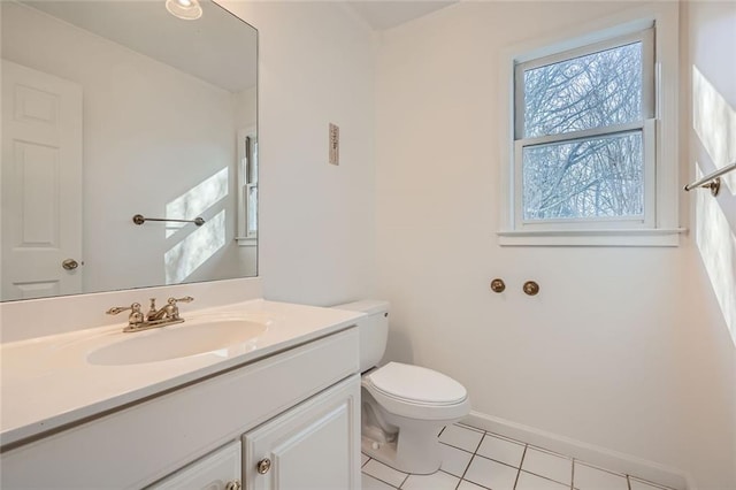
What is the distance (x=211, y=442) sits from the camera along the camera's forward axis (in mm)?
637

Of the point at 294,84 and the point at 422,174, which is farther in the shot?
the point at 422,174

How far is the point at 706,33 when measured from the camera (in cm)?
112

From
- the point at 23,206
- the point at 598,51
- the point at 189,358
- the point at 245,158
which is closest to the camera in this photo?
the point at 189,358

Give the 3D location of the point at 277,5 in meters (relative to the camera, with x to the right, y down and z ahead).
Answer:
(-0.40, -1.06, 1.45)

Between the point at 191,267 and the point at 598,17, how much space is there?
2029 millimetres

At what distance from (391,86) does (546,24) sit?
0.86 meters

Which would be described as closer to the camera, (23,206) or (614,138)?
(23,206)

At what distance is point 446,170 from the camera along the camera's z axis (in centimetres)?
185

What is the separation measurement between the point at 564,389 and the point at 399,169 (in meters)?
1.45

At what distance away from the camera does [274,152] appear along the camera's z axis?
1424mm

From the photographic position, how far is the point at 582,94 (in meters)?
1.62

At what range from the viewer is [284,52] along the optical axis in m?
1.48

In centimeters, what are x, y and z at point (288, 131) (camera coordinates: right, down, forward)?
(-36, -52, 149)

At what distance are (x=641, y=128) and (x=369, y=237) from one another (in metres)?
1.42

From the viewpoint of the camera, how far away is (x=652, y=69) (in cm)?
145

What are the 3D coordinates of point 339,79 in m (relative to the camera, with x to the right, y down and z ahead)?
(-0.16, -0.91, 1.81)

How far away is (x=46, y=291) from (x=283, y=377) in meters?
0.65

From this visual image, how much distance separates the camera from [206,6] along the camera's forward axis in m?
1.21

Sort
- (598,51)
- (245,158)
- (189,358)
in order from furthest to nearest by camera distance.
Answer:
(598,51)
(245,158)
(189,358)

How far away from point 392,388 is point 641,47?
1886mm

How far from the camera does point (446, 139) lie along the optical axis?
6.08ft

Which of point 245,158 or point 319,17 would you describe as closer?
point 245,158
